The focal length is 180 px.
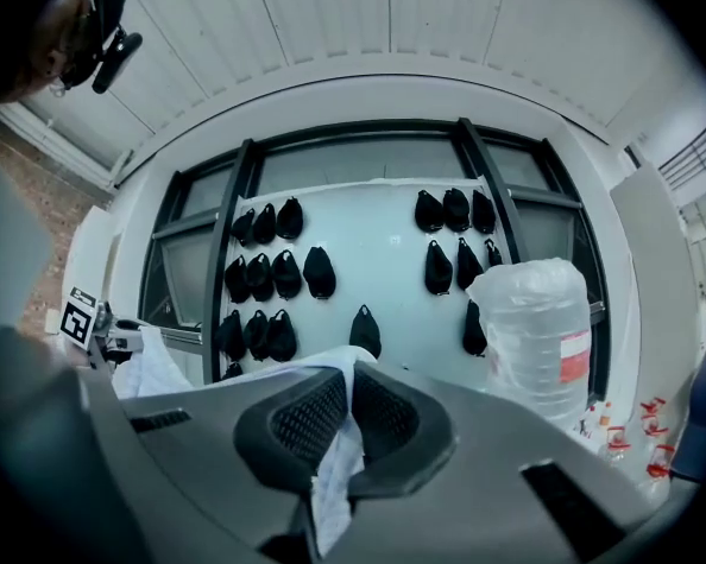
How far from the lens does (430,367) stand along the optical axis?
0.789m

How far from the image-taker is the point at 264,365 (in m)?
0.868

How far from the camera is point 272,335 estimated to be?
0.814 meters

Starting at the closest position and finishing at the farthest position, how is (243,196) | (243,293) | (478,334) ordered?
(478,334), (243,293), (243,196)

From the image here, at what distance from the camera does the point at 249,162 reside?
110.0 centimetres

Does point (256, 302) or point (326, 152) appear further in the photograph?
point (326, 152)

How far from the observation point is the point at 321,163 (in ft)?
3.825

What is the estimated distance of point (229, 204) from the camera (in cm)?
96.4

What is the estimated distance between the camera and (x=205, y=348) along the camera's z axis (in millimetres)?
794

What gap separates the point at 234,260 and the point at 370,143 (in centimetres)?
128.5

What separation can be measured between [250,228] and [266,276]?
1.120 ft

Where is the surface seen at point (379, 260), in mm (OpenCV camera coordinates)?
(137, -109, 906)

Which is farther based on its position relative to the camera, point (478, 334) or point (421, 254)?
point (421, 254)

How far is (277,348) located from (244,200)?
101.5 cm

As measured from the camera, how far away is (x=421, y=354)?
0.805 meters

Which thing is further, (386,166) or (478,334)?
(386,166)

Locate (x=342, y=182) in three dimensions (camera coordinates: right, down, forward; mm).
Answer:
(-68, -673, 1111)

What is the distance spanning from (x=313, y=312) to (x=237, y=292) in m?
0.462

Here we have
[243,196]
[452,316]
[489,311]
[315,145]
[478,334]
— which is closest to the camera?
[489,311]

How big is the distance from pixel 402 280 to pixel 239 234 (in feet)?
3.187

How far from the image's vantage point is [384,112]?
3.204 ft

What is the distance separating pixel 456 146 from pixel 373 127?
66.4 cm

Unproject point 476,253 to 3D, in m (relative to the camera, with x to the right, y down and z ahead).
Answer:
(0.661, -0.149, 0.848)
